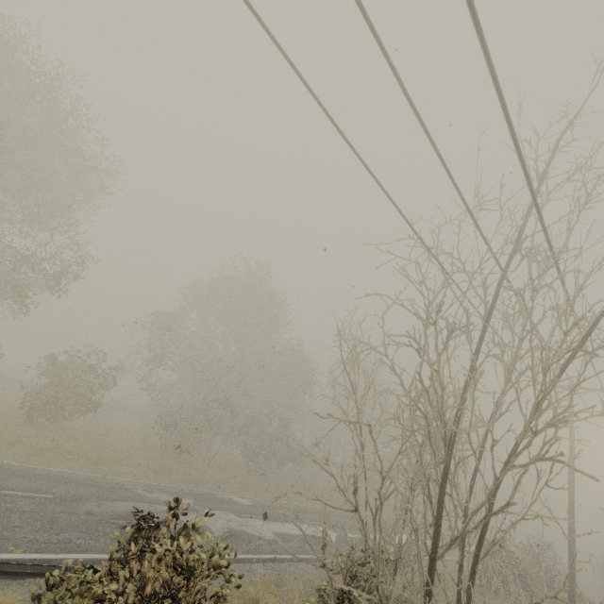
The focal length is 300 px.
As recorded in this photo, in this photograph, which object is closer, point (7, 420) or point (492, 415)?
point (492, 415)

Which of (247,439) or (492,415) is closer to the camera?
(492,415)

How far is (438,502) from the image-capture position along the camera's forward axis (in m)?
6.69

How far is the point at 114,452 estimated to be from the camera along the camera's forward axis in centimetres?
1952

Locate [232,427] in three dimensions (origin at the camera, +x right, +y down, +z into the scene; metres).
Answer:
(-6.04, 10.97, 26.30)

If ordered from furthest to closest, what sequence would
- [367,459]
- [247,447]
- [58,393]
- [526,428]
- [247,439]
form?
[367,459]
[247,439]
[247,447]
[58,393]
[526,428]

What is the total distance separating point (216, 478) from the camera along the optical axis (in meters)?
21.1

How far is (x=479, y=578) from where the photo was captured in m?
16.9

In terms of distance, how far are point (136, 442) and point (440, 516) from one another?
2468 centimetres

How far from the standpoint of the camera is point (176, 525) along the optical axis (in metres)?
5.65

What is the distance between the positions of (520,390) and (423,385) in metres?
3.30

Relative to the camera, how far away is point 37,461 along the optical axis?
46.7 feet

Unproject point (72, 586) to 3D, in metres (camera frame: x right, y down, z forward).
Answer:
(-3.47, 4.30, 4.56)

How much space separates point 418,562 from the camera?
6.62m

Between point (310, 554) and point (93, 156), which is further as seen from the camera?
point (93, 156)

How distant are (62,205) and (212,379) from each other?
15624 mm

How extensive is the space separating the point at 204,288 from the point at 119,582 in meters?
29.3

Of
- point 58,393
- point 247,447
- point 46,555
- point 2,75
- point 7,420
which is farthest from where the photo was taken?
point 247,447

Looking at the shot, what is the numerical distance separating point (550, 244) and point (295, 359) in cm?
2455

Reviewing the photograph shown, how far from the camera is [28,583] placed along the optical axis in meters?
6.99

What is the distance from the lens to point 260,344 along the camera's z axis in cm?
3325

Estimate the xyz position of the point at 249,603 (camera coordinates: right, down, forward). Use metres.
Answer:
(-1.56, 8.99, 9.01)

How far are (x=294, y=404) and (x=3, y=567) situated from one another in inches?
1071
